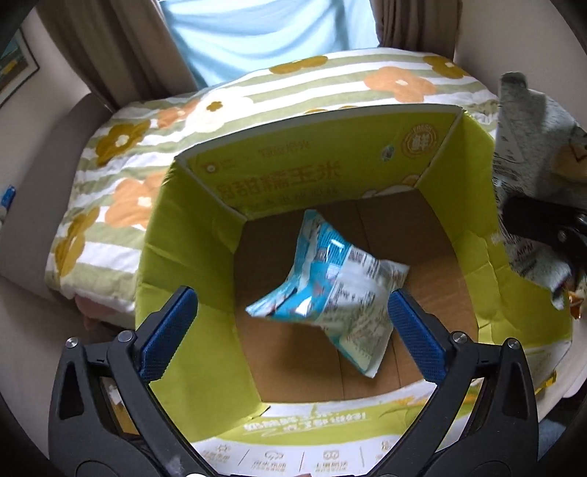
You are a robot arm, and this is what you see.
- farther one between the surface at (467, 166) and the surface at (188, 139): The surface at (188, 139).
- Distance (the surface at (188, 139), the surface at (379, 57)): 899 mm.
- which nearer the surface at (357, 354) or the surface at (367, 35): The surface at (357, 354).
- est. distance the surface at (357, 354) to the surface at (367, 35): 1475 mm.
